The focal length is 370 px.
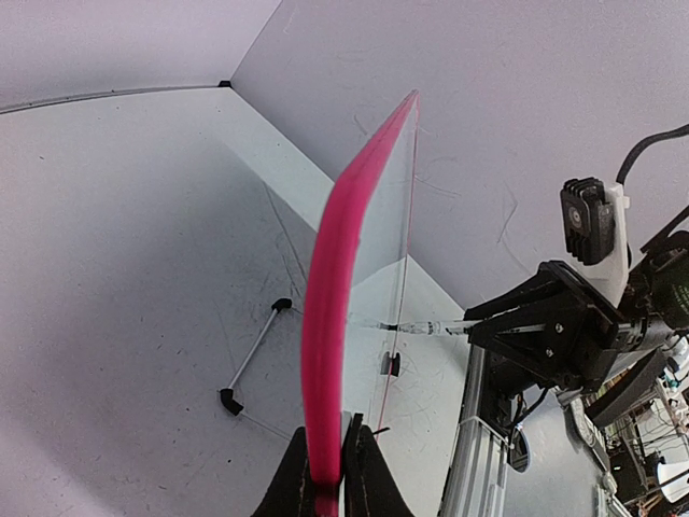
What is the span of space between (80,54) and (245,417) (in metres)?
0.528

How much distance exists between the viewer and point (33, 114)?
0.336 meters

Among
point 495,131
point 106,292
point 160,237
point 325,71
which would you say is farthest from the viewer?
point 325,71

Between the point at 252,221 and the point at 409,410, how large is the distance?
1.048 feet

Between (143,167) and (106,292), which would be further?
(143,167)

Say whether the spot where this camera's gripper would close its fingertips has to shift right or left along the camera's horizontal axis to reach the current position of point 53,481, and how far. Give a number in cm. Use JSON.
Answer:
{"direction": "left", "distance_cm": 19.2}

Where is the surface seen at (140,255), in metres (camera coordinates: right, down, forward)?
(-0.196, 0.004, 0.334)

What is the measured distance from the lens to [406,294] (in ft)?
1.980

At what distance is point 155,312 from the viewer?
1.005 ft

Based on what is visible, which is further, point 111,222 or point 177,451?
point 111,222

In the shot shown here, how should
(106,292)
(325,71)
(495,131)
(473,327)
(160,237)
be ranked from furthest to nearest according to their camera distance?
(325,71)
(495,131)
(160,237)
(106,292)
(473,327)

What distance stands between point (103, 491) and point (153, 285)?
195mm

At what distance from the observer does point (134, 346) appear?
272 mm

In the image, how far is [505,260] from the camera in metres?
0.662

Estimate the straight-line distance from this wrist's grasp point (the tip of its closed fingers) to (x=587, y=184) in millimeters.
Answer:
215

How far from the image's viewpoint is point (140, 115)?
47.3 centimetres

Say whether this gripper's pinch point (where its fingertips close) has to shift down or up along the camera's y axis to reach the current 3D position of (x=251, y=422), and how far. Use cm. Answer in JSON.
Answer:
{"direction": "down", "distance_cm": 10.0}

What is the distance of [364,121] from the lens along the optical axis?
26.75 inches

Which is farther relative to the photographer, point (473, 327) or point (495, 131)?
point (495, 131)

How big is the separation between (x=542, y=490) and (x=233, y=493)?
1.738 ft

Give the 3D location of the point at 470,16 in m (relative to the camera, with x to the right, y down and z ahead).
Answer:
(0.241, -0.417, 0.530)

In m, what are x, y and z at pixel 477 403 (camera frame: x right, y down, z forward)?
(0.218, 0.232, 0.502)

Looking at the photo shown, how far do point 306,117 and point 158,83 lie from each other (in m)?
0.306

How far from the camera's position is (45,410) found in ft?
0.621

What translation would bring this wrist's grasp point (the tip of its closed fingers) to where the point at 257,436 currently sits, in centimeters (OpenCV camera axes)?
(-6.9, 11.1, 19.7)

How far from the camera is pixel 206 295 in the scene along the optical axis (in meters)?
0.358

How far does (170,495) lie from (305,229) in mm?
400
